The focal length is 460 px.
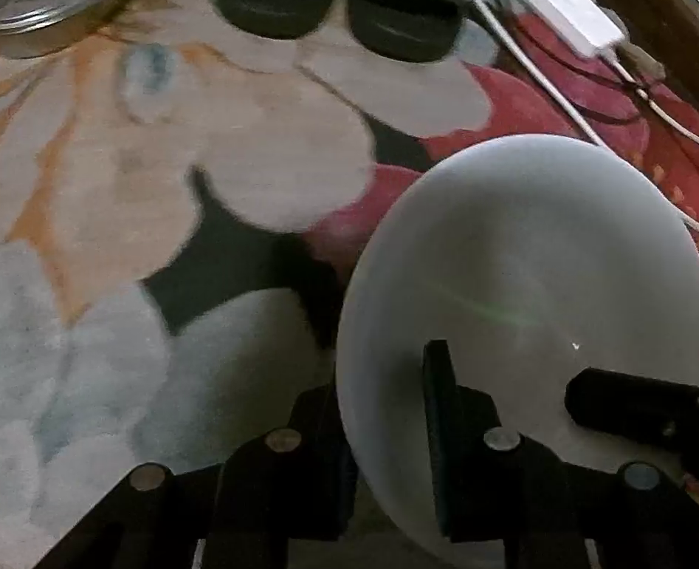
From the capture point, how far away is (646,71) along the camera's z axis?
0.408m

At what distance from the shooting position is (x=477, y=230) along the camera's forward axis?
0.119m

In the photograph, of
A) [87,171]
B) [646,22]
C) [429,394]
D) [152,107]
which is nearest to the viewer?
[429,394]

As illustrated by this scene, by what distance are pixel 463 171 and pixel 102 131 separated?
0.232 meters

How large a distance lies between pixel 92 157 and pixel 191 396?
148 millimetres

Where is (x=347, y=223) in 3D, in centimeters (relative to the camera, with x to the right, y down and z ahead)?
(-0.1, -3.4, 25.7)

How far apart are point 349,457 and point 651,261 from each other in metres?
0.098

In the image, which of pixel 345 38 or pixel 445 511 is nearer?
pixel 445 511

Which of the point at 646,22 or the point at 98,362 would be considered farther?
the point at 646,22

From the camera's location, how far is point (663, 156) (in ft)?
1.178

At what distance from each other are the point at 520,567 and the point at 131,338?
207mm

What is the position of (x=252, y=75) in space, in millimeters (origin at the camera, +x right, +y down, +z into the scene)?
(-67, -135, 272)

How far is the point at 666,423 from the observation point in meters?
0.091

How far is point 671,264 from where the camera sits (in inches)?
4.14

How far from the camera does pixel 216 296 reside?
22.7 cm

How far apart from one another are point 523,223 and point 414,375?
52mm

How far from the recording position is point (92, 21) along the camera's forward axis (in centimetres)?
24.4

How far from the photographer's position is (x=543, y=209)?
4.58 inches

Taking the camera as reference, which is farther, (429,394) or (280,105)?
(280,105)

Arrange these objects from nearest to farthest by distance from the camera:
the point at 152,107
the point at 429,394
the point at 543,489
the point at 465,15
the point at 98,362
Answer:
the point at 543,489
the point at 429,394
the point at 98,362
the point at 152,107
the point at 465,15

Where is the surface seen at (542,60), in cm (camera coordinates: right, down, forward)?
(17.4, -20.3, 35.2)

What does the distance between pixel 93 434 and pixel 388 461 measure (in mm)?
175

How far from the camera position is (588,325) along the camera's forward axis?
126mm
